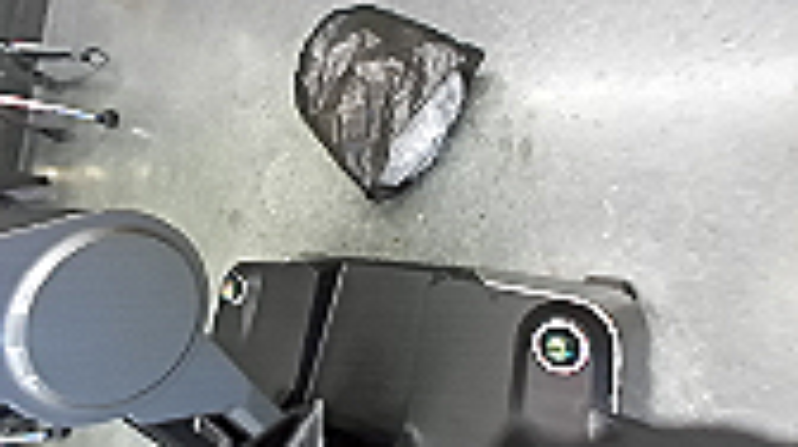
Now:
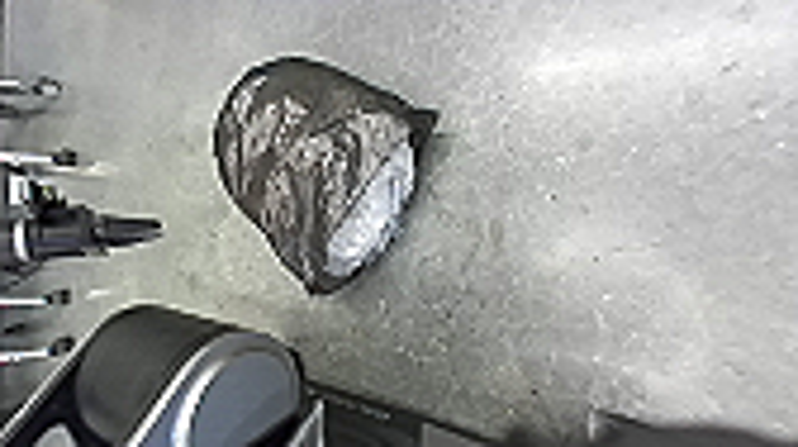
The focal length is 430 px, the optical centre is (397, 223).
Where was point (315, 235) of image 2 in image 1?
[380, 139]
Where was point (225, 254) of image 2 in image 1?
[271, 190]
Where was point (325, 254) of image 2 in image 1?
[387, 155]
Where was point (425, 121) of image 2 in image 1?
[473, 57]
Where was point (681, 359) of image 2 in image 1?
[670, 228]
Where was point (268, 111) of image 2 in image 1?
[350, 39]
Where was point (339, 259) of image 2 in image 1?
[395, 167]
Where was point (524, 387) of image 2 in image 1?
[543, 266]
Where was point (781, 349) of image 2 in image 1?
[743, 210]
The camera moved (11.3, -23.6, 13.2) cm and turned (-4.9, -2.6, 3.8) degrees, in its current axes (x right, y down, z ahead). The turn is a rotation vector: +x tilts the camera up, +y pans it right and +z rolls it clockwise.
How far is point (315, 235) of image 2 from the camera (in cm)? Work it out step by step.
Match in image 1: (380, 139)
Lens distortion: small
With the camera's turn undone = (380, 139) rotated by (4.9, 2.6, -3.8) degrees = (392, 101)
Parallax in y = 101 - 235 = -134 px
Pixels from centre = 101 - 223 = -122 px
Depth = (focal length * move down - pixels from centre * move ahead) / parallax = (430 * (-23.6) - (-122) * 13.2) / (-134) = (-10148 - (-1610.4)) / (-134) = -8537.6 / (-134) = 63.7 cm
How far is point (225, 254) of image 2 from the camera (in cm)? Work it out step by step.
Match in image 1: (271, 190)
Lens distortion: small
With the camera's turn undone = (271, 190) rotated by (4.9, 2.6, -3.8) degrees = (288, 161)
Parallax in y = 161 - 254 = -93 px
Pixels from centre = 161 - 223 = -62 px
Depth = (focal length * move down - pixels from centre * move ahead) / parallax = (430 * (-23.6) - (-62) * 13.2) / (-93) = (-10148 - (-818.4)) / (-93) = -9329.6 / (-93) = 100.3 cm
